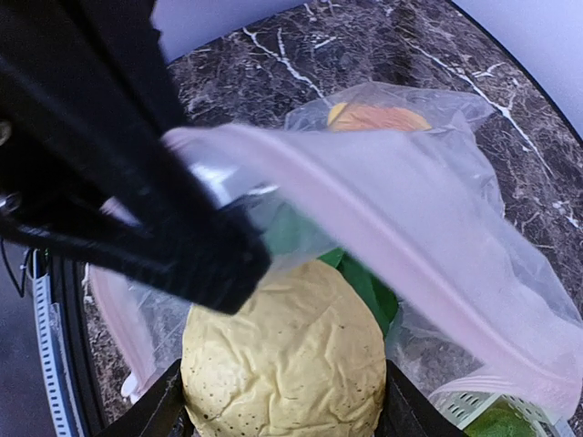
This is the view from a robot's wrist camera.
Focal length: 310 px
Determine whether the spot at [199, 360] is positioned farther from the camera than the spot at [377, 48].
No.
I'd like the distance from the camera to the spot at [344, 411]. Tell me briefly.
The depth of the spot at [344, 411] is 6.7 cm.
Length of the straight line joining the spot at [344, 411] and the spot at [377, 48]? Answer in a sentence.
A straight line from the spot at [344, 411] to the spot at [377, 48] would be 45.4 cm long.
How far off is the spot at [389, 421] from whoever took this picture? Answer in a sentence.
In camera coordinates, the spot at [389, 421] has a depth of 7.7 cm.
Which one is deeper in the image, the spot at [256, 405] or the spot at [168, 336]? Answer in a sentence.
Checking the spot at [168, 336] against the spot at [256, 405], the farther from the camera turns out to be the spot at [168, 336].
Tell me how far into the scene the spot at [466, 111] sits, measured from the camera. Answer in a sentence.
In this image, the depth of the spot at [466, 111] is roughly 32.3 cm.
